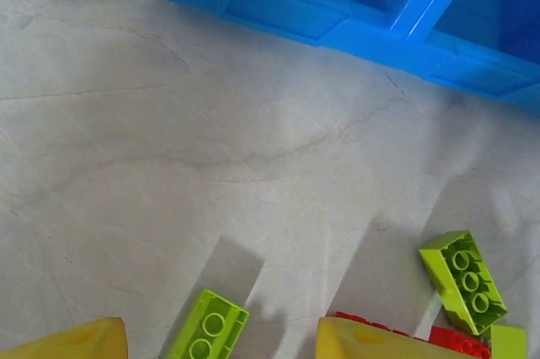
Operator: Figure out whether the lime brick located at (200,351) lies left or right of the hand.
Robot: left
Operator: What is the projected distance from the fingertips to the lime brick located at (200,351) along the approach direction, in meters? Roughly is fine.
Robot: 0.10 meters
